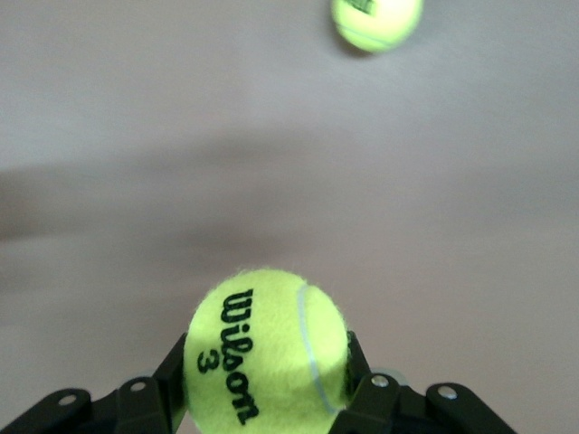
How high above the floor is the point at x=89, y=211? Its height is 0.0 cm.
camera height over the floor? It's 36.3 cm up.
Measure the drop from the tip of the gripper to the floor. The tips are 22.5 cm up.
